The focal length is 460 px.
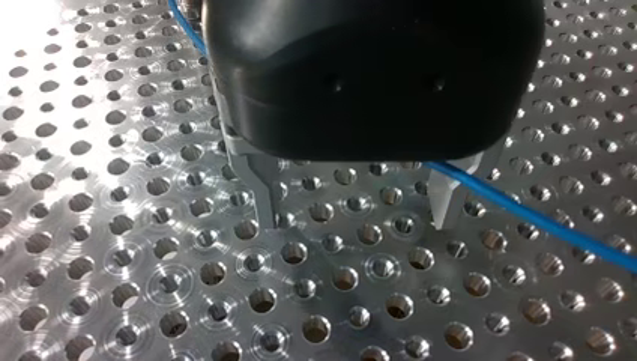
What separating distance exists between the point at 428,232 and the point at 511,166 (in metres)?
0.051

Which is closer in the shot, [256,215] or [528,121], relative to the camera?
[256,215]

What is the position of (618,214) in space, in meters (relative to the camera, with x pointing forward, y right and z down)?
(0.175, 0.112, 0.007)

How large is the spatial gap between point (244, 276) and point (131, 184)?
61mm

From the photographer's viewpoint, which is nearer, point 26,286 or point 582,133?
point 26,286

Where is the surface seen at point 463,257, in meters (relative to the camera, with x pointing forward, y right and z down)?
(0.163, 0.050, 0.022)

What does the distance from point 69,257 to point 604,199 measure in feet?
0.655

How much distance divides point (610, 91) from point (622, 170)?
49 millimetres

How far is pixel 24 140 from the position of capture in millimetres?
190

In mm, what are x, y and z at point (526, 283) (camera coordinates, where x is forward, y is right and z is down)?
(157, 70, 30)

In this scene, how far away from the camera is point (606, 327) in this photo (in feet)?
0.487

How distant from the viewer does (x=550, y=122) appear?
0.203 meters

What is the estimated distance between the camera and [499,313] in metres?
0.151

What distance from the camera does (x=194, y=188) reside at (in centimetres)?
17.7

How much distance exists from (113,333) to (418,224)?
0.109 m

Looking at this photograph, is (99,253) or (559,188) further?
(559,188)

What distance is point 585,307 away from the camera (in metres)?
0.153

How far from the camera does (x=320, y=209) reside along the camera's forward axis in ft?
0.576

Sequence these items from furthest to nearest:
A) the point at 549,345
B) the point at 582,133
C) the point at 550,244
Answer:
the point at 582,133 > the point at 550,244 > the point at 549,345

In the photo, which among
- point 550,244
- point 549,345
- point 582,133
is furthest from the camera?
point 582,133

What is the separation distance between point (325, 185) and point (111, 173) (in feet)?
0.277

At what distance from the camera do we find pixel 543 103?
0.211 metres

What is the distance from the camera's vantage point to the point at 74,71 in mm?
215
